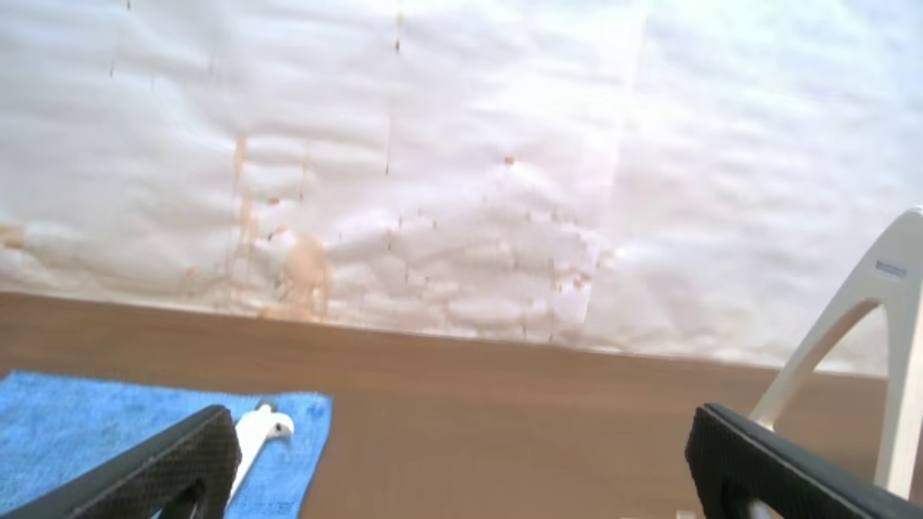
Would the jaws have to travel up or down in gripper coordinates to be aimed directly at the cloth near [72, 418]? Down.
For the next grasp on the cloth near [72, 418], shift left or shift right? Left.
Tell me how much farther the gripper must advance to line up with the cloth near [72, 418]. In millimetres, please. 198 millimetres.
